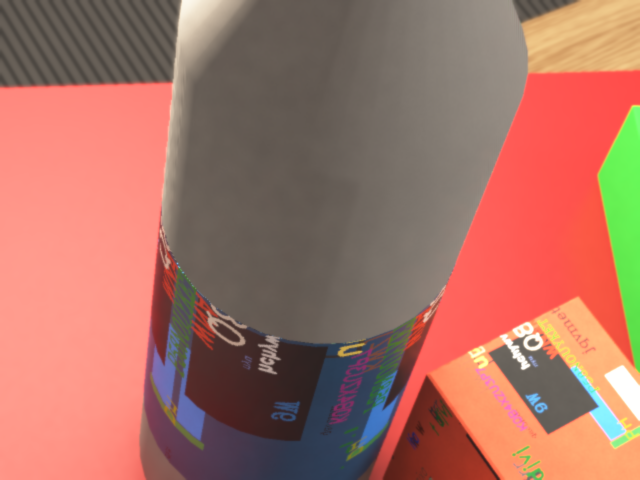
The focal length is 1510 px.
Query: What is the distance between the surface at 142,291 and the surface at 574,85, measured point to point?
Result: 8.9in
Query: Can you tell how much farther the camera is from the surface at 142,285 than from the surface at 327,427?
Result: 5.4in
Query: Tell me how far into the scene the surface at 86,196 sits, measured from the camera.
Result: 24.4in
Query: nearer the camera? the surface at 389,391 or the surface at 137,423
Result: the surface at 389,391
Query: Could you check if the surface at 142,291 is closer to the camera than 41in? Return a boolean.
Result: true
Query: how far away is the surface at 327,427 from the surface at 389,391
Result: 0.9in
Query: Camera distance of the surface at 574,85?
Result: 27.1in
